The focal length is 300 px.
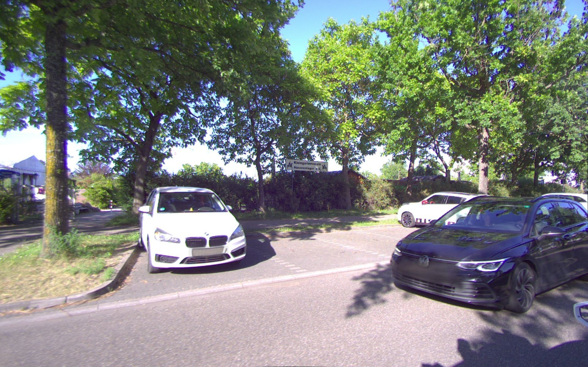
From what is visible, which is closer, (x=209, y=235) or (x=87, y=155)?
(x=209, y=235)

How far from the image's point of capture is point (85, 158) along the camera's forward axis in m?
14.7

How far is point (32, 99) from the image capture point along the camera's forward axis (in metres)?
12.0

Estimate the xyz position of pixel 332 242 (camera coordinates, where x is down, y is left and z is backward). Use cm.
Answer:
(162, -108, -893)

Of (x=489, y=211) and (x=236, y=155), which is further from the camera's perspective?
(x=236, y=155)

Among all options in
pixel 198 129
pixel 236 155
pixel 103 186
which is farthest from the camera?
pixel 103 186

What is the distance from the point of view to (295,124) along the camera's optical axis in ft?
68.7

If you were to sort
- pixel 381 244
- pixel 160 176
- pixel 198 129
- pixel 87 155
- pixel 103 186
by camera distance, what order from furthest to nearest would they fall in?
pixel 103 186, pixel 198 129, pixel 87 155, pixel 160 176, pixel 381 244

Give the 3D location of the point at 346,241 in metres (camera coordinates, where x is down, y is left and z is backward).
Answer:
(1.61, -1.51, -9.07)

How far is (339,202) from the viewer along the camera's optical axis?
738 inches

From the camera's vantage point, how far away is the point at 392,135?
1290 cm

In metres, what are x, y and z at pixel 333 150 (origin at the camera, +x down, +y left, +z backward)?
(-2.68, -2.94, -23.70)

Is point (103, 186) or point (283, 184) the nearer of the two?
point (283, 184)

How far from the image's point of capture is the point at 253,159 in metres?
16.7

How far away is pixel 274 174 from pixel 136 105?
7804 mm

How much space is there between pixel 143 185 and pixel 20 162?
10.6 m

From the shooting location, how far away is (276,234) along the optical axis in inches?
397

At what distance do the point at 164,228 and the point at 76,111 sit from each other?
712cm

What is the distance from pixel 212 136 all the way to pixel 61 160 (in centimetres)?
1193

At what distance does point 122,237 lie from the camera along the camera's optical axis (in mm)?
8235

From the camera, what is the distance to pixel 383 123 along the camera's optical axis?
16.4 meters

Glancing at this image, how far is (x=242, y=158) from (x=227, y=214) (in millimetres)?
12605

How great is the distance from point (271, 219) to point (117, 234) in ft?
21.2
